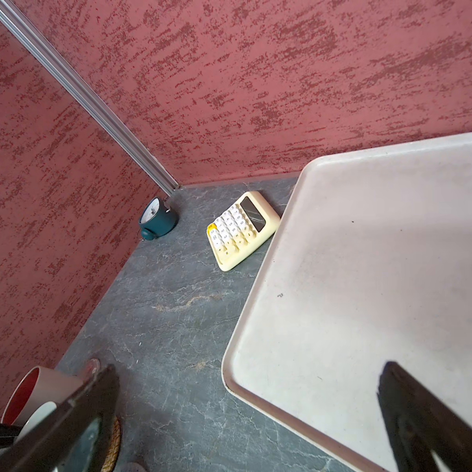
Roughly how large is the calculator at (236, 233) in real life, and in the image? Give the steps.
Real span ≈ 12.8 cm
Opposite edges: (214, 253), (269, 204)
Apparent span = sqrt((269 - 214)^2 + (253 - 204)^2) = 74 px
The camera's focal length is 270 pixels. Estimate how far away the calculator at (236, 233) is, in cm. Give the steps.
Distance = focal length * real span / apparent span = 270 * 12.8 / 74 = 46.7 cm
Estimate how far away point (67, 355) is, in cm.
58.2
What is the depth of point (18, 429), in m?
0.372
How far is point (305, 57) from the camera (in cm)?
36.2
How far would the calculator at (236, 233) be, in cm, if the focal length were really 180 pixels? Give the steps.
Distance = focal length * real span / apparent span = 180 * 12.8 / 74 = 31.1 cm
